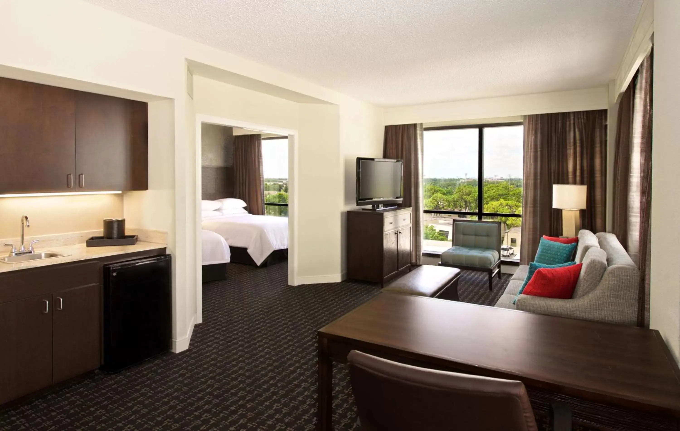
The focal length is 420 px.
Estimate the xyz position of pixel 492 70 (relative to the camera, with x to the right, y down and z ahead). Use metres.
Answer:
(1.57, -1.49, 4.26)

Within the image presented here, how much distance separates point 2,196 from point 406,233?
460 centimetres

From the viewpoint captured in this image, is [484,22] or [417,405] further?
[484,22]

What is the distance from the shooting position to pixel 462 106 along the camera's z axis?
5.87 metres

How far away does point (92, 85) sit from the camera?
2758 millimetres

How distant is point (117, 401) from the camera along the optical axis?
255cm

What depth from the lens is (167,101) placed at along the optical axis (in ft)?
10.6

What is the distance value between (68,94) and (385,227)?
11.8 ft

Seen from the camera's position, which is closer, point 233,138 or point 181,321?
point 181,321

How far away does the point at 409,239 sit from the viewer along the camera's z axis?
20.2 ft

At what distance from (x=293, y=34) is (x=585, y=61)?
278cm

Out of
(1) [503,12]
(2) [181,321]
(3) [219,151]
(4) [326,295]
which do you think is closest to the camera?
(1) [503,12]

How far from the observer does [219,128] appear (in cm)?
811

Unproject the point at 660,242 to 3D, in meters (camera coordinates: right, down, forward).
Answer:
(1.33, 0.11, 1.72)

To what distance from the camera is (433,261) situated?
6.55 meters

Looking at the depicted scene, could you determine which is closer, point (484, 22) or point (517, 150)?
point (484, 22)

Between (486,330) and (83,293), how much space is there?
2.56 m

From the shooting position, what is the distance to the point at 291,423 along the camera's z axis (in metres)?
2.31

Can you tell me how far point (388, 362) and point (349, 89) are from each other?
175 inches

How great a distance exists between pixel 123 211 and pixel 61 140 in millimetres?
929

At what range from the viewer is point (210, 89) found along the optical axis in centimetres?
395

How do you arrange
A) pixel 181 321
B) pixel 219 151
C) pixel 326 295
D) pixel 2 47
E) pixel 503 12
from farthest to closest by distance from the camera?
pixel 219 151 > pixel 326 295 > pixel 181 321 > pixel 503 12 > pixel 2 47

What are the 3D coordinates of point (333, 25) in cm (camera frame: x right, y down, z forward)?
(-5, -140, 306)
